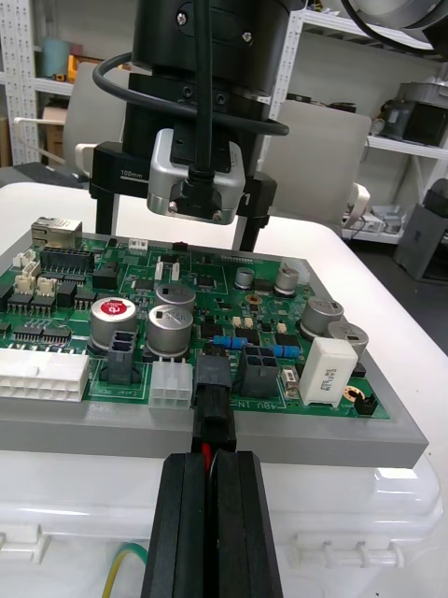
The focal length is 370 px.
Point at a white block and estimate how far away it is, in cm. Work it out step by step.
Pixel: (327, 370)
Edges: (317, 402), (339, 340)
Size in pixels = sqrt((339 - 317)^2 + (402 - 340)^2) = 66 px
Real size: about 2.4 cm
Depth = focal length * real size / size in pixels = 370 * 2.4 / 66 = 13.5 cm
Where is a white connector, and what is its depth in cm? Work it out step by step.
Pixel: (18, 375)
Edges: (42, 399), (45, 352)
Size in pixels = sqrt((45 - 42)^2 + (399 - 352)^2) = 47 px
Real size: about 1.6 cm
Depth = focal length * real size / size in pixels = 370 * 1.6 / 47 = 12.6 cm
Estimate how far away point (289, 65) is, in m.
2.073
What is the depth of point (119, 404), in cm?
12.4
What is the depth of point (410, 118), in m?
2.370
